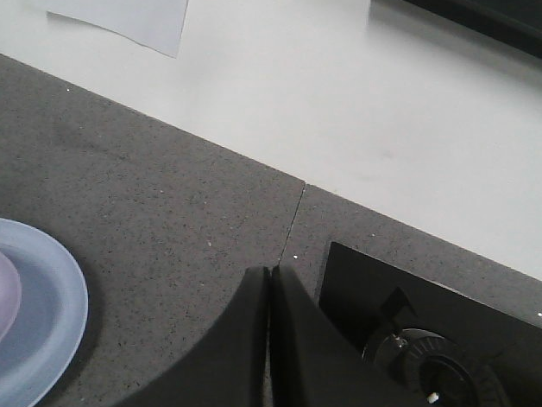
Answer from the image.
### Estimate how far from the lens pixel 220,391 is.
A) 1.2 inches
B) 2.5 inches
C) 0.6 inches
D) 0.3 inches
B

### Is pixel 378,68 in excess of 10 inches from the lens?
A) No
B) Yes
B

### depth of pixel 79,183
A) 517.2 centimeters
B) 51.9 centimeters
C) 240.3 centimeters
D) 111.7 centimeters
B

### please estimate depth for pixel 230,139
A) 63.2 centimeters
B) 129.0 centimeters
A

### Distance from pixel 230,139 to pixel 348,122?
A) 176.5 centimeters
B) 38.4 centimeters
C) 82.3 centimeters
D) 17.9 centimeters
D

